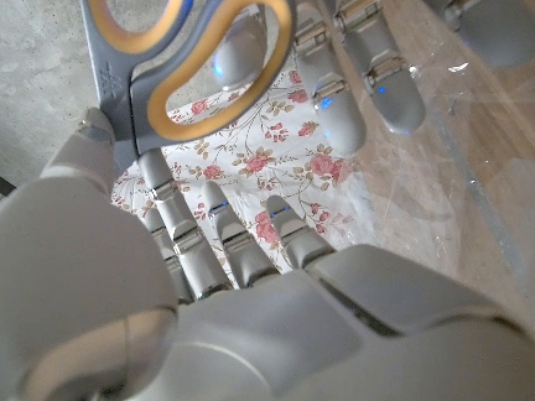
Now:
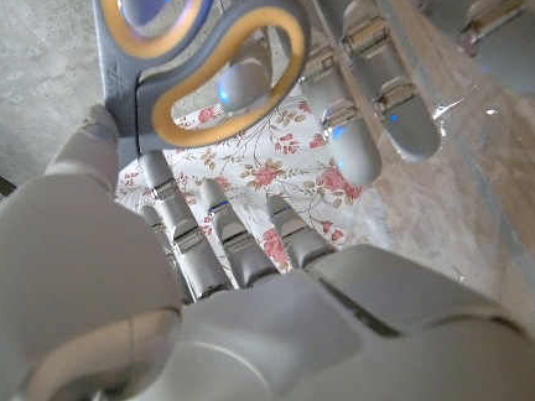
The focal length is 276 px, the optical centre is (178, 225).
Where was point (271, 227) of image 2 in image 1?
[263, 211]
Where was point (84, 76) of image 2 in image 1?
[79, 68]
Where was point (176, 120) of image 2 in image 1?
[170, 113]
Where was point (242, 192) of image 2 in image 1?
[234, 179]
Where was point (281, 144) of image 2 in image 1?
[271, 133]
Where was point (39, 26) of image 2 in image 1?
[34, 17]
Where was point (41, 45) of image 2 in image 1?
[36, 36]
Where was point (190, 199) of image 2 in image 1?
[183, 187]
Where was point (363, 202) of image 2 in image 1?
[349, 184]
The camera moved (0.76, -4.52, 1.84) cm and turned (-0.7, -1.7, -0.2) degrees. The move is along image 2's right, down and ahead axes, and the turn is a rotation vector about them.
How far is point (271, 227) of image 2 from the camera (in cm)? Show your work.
Same point in image 1: (263, 211)
Lens distortion: small
Corrected for the turn = (263, 211) rotated by (0.7, 1.7, 0.2) degrees = (272, 208)
Disparity in y = 208 - 227 = -19 px
Pixels from centre = 208 - 225 = -17 px
Depth = (focal length * move down - pixels from centre * move ahead) / disparity = (276 * (-4.52) - (-17) * 1.84) / (-19) = (-1247.52 - (-31.28)) / (-19) = -1216.24 / (-19) = 64.0 cm
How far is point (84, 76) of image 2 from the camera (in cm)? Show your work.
Same point in image 1: (79, 68)
Lens distortion: small, but non-square pixels can throw off triangulation
Estimated depth ≈ 95.2 cm
